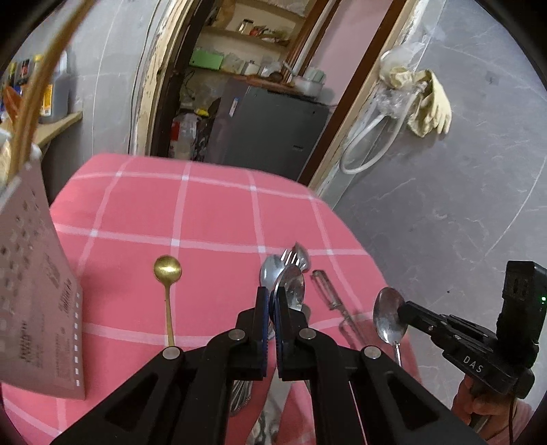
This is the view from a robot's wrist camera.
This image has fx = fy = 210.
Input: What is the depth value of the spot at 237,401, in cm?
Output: 12.7 centimeters.
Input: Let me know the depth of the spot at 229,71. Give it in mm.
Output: 1285 millimeters.
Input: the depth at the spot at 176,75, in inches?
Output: 35.7 inches.
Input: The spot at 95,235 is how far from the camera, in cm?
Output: 17.0 centimeters.
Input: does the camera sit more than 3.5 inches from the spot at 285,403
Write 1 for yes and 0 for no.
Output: 1
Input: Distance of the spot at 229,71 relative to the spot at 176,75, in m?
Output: 0.572 meters.
